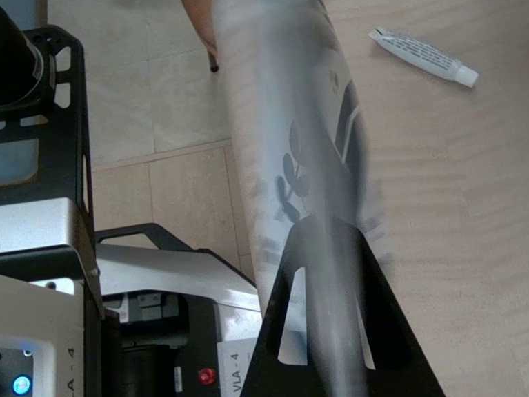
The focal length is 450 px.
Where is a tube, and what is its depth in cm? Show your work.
Pixel: (411, 50)
Edges: (371, 31), (475, 81)
Apparent size = √((475 - 371)² + (81 - 31)²) = 115 px
Physical size ≈ 7.7 cm
Depth = focal length · physical size / apparent size = 450 · 7.7 / 115 = 30.1 cm
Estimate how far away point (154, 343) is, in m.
0.900
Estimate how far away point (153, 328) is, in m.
0.880
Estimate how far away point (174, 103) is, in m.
1.356
